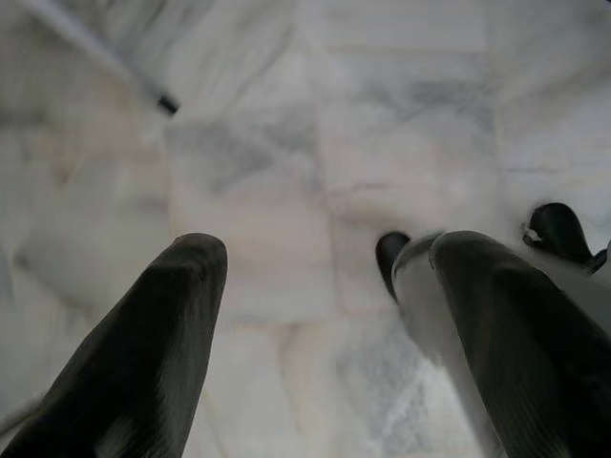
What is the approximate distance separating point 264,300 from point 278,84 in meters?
0.35

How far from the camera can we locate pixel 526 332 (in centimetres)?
6.5

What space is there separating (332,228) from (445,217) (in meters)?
0.18

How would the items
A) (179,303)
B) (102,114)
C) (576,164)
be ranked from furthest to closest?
(102,114)
(576,164)
(179,303)

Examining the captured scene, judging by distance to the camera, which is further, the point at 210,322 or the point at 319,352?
the point at 319,352

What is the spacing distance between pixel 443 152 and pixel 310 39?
0.28 meters

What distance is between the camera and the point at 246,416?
25.82 inches

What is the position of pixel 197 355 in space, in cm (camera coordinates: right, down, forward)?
(-2.2, 2.5, 7.9)

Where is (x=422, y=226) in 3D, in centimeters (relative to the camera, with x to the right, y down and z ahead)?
(18.1, -0.6, 61.7)

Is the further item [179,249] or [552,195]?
[552,195]

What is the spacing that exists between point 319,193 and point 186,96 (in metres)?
0.28

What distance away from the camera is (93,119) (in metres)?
0.72

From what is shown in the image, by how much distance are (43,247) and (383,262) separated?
25.50 inches

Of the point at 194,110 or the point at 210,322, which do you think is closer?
the point at 210,322

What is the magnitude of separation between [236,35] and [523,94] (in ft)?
1.54

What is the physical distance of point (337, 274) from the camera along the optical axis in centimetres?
63.1

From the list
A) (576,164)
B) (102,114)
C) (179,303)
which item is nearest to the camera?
(179,303)

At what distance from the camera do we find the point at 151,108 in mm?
671

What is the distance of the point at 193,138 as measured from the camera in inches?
25.87

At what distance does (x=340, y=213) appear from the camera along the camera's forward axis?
630mm

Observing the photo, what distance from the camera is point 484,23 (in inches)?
23.68

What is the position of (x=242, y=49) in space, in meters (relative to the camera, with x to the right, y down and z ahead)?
(-0.107, -0.301, 0.644)

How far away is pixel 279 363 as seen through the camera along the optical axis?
64.5 cm
